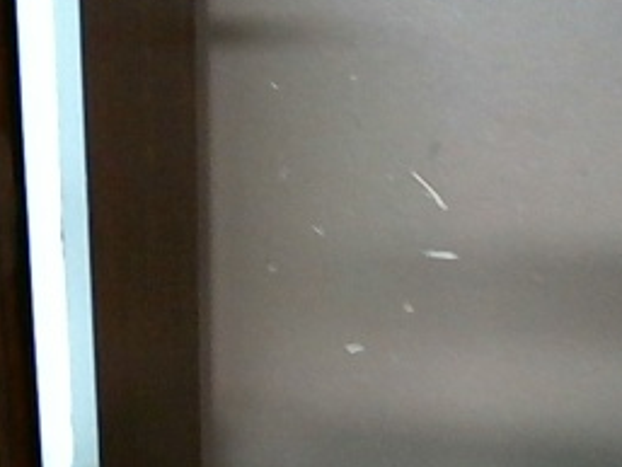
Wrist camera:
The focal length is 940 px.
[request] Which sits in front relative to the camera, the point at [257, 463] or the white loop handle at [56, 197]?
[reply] white loop handle at [56, 197]
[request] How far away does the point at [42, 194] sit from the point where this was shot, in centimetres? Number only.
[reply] 18.4
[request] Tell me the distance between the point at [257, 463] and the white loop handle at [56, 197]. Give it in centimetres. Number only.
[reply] 20.6
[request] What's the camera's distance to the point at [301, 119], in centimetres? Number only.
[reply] 33.1
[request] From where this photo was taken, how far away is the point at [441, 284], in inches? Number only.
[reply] 13.0
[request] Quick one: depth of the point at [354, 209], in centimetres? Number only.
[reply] 33.3
